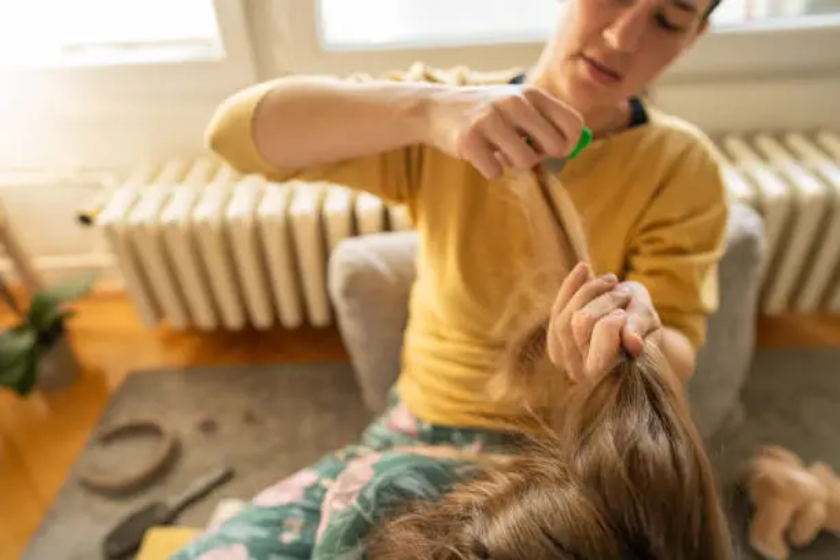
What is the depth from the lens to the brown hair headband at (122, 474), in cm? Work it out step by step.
Opposite edges: (80, 458), (175, 458)
Real span across the line of sight ≈ 19.0 cm
Span in pixels = 175 - 80 = 95 px
Focal length ≈ 680 px
Distance = focal length · real span / span in pixels = 680 · 19.0 / 95 = 136.0 cm
